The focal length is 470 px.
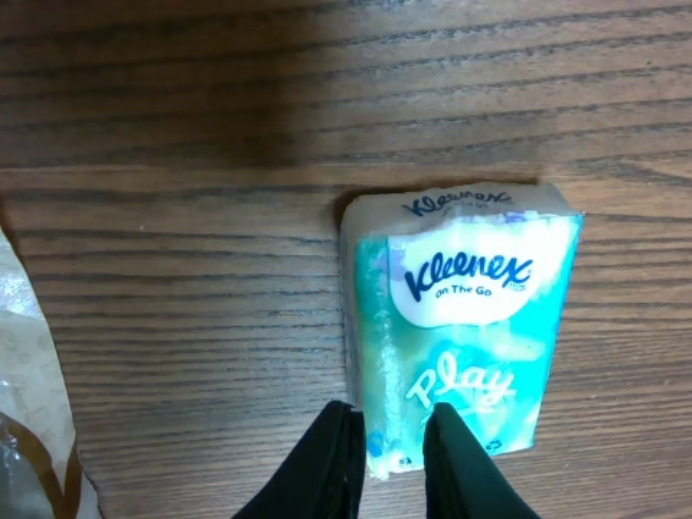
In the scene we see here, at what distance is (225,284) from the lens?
125mm

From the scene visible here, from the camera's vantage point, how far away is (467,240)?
0.312 feet

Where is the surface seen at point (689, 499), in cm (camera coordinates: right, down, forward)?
(15.8, 11.0, 20.0)

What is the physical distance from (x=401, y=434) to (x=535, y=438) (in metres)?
0.08

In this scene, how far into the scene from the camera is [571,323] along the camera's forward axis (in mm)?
142

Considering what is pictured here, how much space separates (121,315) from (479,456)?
99 mm

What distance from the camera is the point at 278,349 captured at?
13.7 centimetres

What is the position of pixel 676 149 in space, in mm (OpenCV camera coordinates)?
(87, -29, 116)

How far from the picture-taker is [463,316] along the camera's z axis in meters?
0.10

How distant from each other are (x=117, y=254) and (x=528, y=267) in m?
0.10

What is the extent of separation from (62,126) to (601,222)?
0.13 m

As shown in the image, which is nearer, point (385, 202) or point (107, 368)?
point (385, 202)

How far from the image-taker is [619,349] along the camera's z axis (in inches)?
5.89

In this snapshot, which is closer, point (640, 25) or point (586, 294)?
point (640, 25)

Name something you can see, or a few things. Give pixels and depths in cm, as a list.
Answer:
- pack [463,325]: 10.3 cm

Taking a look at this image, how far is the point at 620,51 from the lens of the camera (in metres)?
0.10

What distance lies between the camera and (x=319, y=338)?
0.447 feet

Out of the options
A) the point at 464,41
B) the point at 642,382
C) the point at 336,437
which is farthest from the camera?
the point at 642,382
